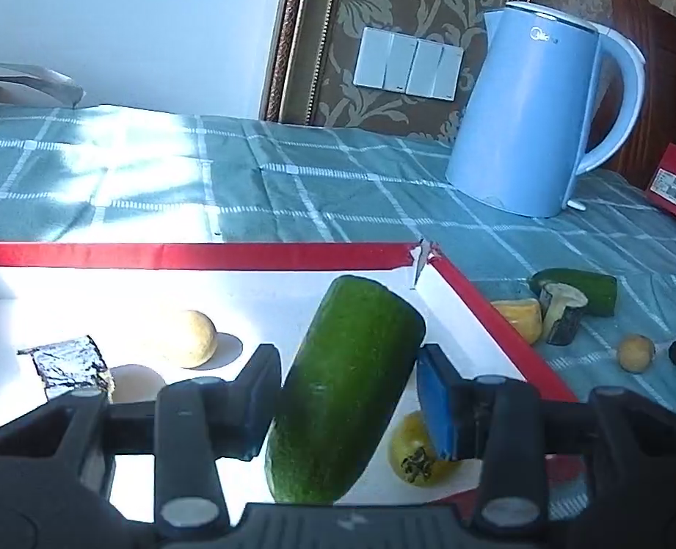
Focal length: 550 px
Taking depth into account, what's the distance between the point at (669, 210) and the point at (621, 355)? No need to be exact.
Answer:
Around 48 centimetres
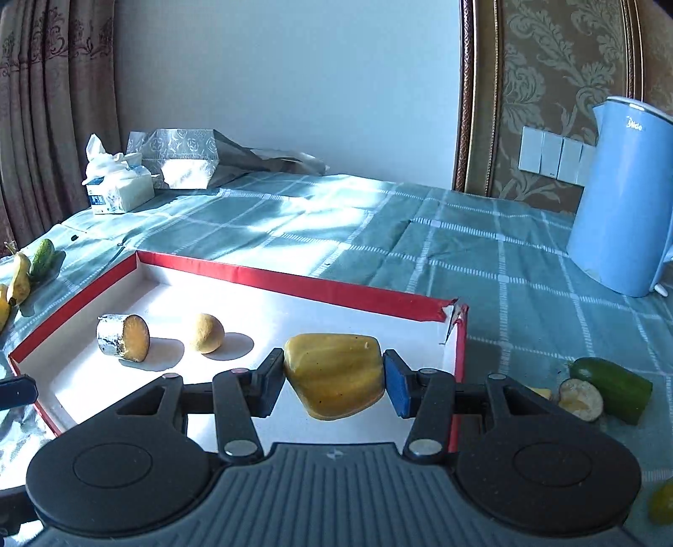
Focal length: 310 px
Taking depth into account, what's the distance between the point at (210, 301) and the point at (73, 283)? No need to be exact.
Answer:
Around 23 centimetres
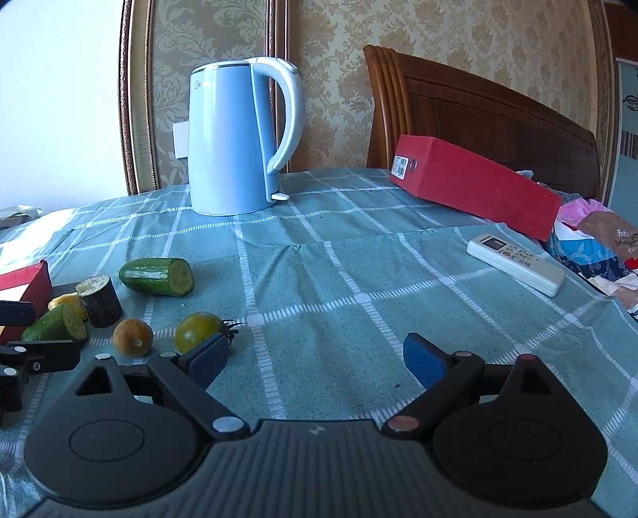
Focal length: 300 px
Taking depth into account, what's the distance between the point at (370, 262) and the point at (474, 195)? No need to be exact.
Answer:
Around 25 centimetres
